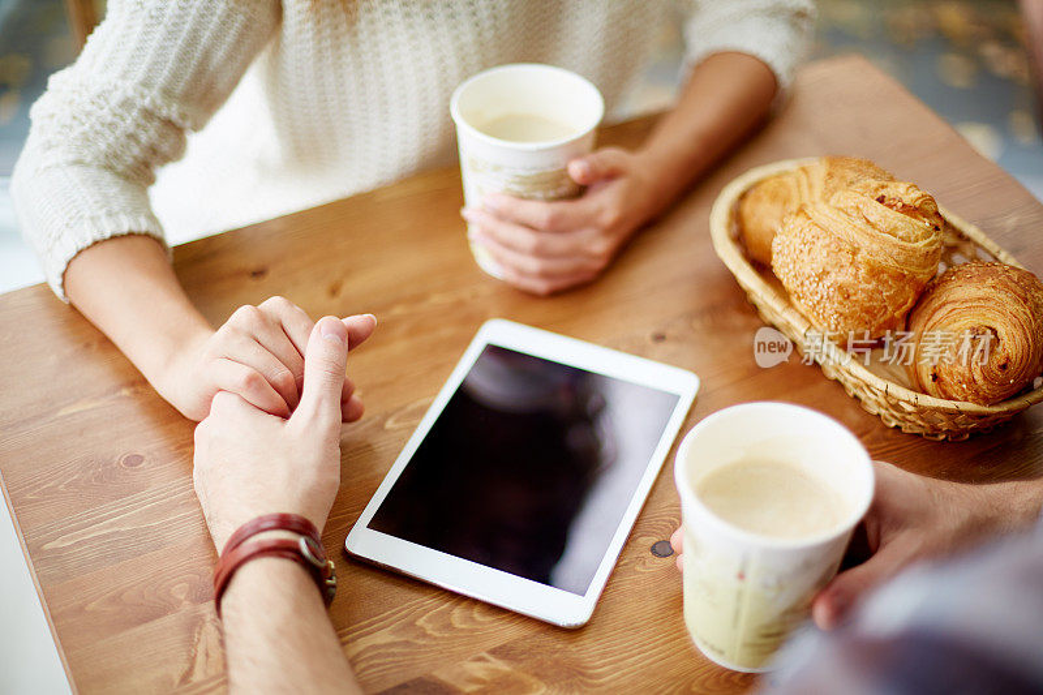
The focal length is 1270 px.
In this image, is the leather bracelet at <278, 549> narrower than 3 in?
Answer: yes
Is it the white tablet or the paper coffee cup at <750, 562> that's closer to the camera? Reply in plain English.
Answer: The paper coffee cup, I think.
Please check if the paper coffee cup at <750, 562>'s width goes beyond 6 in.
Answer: no
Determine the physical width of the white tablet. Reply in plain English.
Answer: 5.8 in wide.
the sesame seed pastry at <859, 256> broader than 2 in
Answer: yes
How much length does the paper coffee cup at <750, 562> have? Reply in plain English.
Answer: Estimated 5.2 in.
